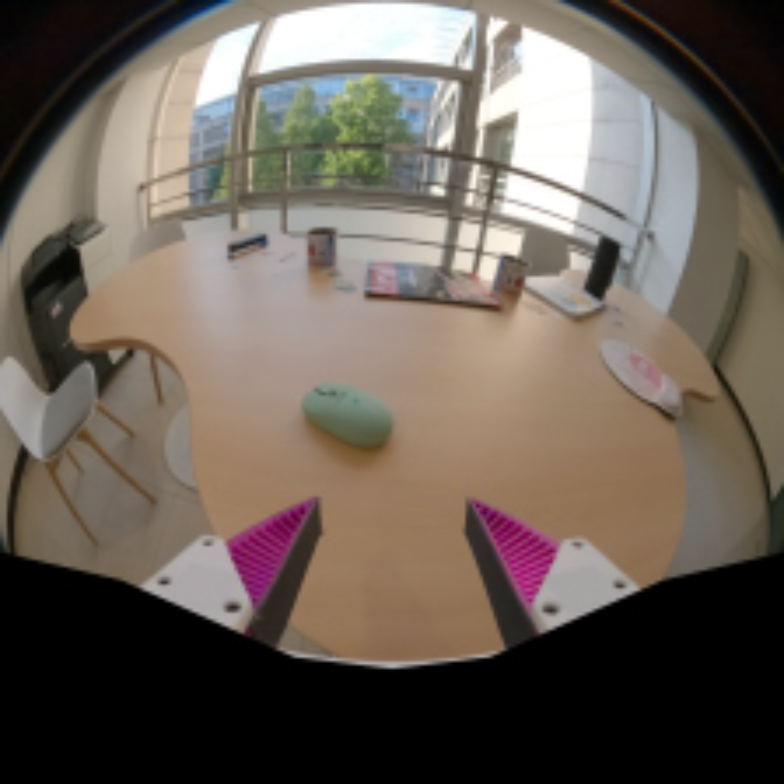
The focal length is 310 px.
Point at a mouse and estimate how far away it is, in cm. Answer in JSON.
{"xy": [348, 414], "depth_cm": 30.0}
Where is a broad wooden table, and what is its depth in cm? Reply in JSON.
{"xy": [421, 439], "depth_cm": 31.8}
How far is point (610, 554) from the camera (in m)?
0.216
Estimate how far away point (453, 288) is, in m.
0.612
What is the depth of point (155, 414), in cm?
125.7
